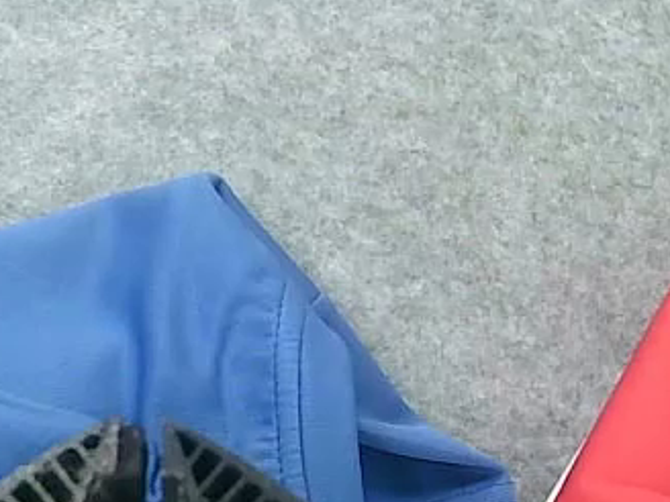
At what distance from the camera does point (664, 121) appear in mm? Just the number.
371
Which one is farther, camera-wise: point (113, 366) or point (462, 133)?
point (462, 133)
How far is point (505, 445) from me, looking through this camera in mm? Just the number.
310
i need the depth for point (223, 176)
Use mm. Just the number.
324
